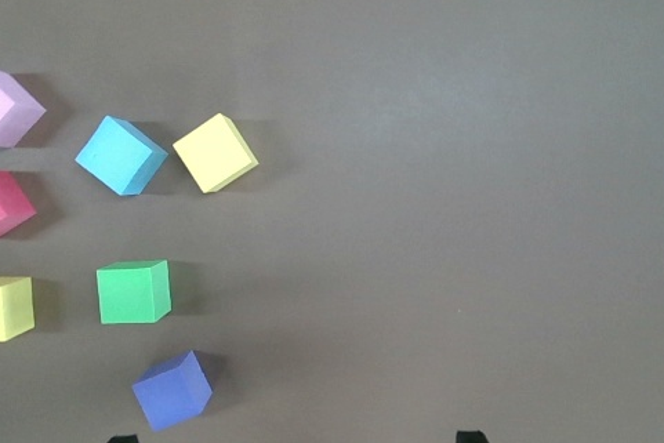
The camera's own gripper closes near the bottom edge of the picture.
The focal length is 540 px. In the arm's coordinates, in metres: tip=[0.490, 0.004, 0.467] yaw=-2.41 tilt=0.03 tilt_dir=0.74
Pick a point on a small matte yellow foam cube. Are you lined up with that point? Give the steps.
Small matte yellow foam cube: pixel (216, 155)
Going straight down, the gripper lands at: (332, 252)
Error right in the image ≈ -0.119 m
Error up in the image ≈ 0.111 m
Image right, in the arm's axes = (cos(yaw), sin(yaw)) = (cos(-2.41), sin(-2.41)) = (-0.744, -0.668)
Image up, in the arm's axes = (-sin(yaw), cos(yaw)) = (0.668, -0.744)
Move = error right * image right + error up * image up = -0.119 * (-0.744, -0.668) + 0.111 * (0.668, -0.744) = (0.163, -0.003) m
New position = tip + move = (0.490, 0.004) + (0.163, -0.003) = (0.653, 0.001) m
Length of the move = sqrt(0.163^2 + (-0.003)^2) = 0.163 m
Lined up (within 0.02 m)? 0.163 >= 0.02, so no
